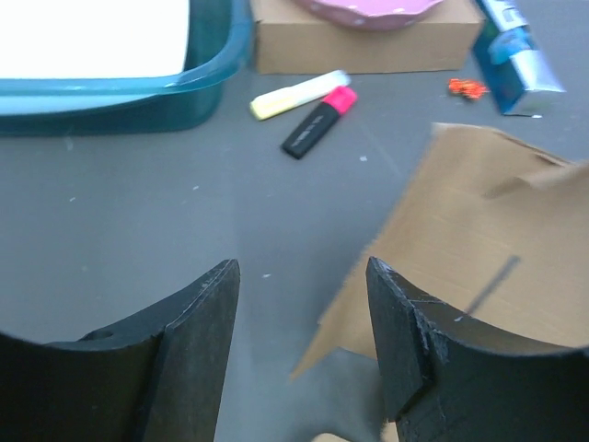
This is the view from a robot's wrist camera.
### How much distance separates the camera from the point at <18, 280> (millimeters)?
Depth: 274 mm.

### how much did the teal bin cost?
can't tell from a photo

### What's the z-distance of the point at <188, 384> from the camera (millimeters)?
The camera is 87 mm from the point at <188, 384>.

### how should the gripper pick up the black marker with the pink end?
pinch it across the middle

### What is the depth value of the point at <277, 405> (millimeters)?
Around 252 mm.

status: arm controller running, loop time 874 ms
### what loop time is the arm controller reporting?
it's reporting a loop time of 874 ms.

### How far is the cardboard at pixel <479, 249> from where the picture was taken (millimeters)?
Maybe 215 mm.

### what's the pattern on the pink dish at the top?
it has small white dots on it.

